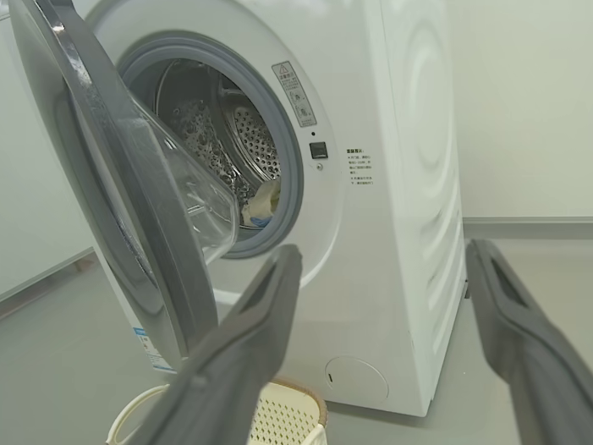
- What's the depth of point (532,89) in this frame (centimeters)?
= 91.2
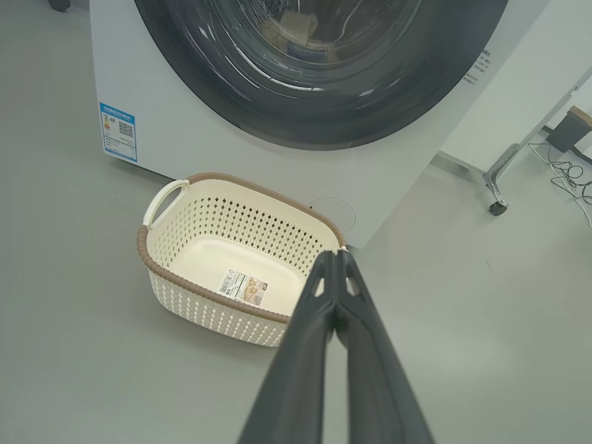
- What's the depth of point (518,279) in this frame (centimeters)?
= 87.2
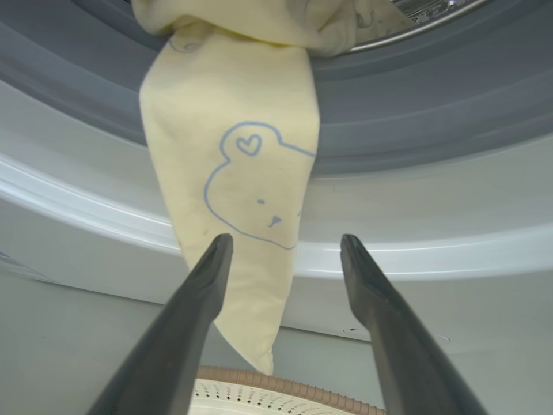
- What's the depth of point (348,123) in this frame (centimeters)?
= 10.4
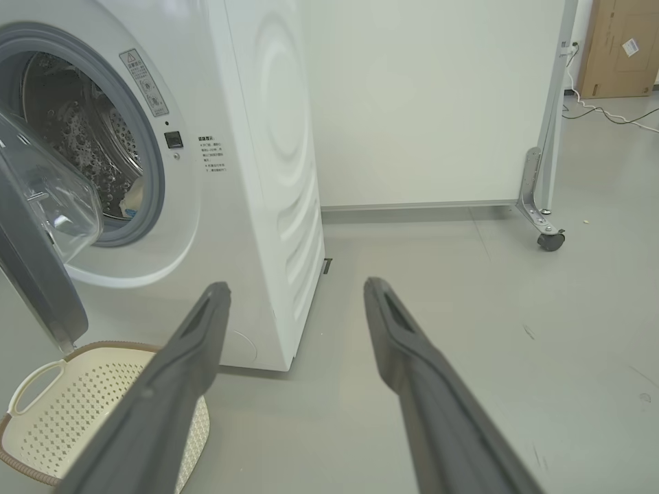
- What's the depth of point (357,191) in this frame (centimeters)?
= 112.1
